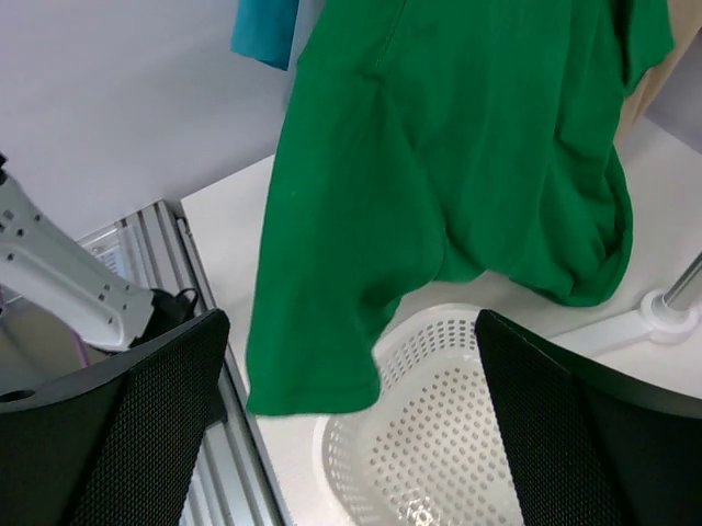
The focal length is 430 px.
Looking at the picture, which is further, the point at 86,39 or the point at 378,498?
the point at 86,39

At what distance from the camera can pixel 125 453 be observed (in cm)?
8.5

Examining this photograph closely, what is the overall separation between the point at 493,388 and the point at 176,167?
0.691 metres

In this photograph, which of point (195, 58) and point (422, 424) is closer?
point (422, 424)

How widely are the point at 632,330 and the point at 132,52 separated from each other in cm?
69.0

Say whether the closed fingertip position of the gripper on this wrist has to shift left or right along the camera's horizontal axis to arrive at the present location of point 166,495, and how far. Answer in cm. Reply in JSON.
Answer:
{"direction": "left", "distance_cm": 4.5}

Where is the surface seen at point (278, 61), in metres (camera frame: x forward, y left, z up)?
(0.452, 0.083, 0.217)

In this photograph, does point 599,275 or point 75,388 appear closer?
point 75,388

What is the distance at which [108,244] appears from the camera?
701mm

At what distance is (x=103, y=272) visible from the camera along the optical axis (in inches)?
14.96

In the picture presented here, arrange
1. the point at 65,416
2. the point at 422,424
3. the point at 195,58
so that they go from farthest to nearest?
the point at 195,58
the point at 422,424
the point at 65,416

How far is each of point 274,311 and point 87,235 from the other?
667 mm

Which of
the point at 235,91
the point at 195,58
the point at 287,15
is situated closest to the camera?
the point at 287,15

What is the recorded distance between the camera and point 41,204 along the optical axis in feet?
2.096

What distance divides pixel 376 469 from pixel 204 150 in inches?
21.56

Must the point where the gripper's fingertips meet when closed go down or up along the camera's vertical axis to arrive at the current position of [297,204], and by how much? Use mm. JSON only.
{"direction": "up", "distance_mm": 44}

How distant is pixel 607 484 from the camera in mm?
73

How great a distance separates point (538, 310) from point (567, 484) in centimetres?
46.7

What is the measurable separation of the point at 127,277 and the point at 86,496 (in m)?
0.659

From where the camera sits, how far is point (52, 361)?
0.605 m

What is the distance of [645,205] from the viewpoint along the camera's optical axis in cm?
56.8

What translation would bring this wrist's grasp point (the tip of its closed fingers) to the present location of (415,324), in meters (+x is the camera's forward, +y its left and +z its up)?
(0.293, -0.062, -0.043)

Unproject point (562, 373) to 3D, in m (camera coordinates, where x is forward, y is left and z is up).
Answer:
(0.090, -0.044, -0.023)

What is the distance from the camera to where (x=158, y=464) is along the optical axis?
98 millimetres

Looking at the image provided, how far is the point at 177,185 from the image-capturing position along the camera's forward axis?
0.727m

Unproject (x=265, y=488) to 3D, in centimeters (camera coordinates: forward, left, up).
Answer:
(46.9, 9.9, -24.5)

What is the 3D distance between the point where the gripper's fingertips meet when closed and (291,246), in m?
0.057
